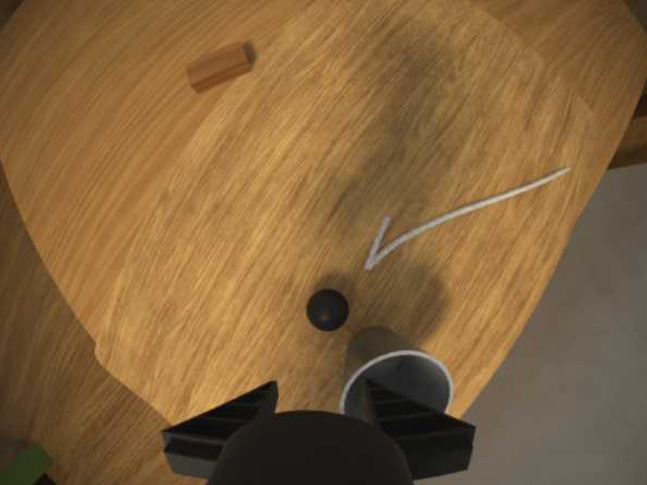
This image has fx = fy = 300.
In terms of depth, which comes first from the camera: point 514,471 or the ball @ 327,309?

The ball @ 327,309

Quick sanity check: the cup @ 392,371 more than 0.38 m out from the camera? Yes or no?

No

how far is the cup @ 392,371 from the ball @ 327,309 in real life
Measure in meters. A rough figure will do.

0.11 m

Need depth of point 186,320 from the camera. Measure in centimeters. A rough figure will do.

29 cm

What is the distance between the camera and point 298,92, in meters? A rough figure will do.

0.28 m

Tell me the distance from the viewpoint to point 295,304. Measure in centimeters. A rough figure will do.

29 cm

